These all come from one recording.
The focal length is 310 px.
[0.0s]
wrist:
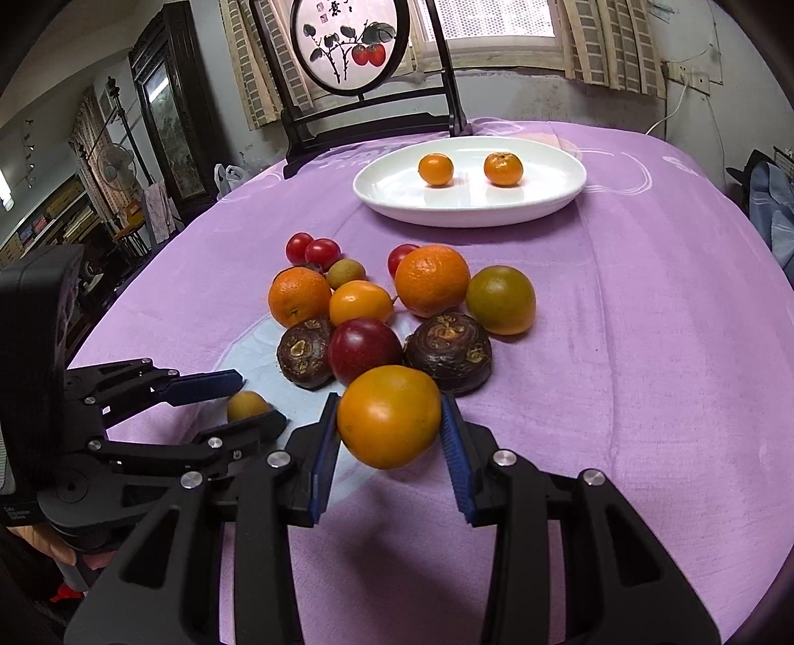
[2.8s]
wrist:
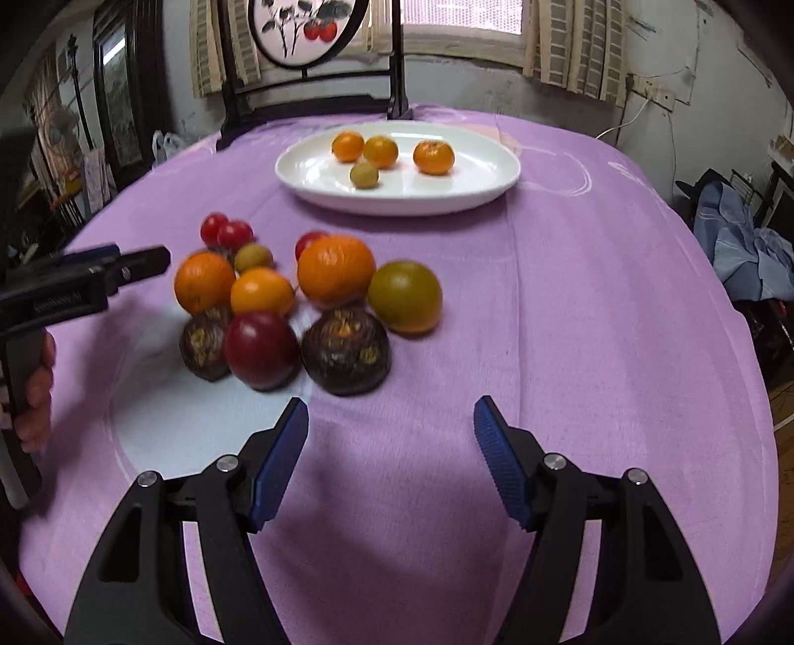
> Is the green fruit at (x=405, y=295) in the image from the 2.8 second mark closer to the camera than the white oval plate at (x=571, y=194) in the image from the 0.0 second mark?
yes
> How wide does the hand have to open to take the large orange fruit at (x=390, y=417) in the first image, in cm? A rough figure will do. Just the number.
4
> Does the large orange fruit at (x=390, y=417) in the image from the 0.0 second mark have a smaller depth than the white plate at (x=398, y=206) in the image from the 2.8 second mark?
yes
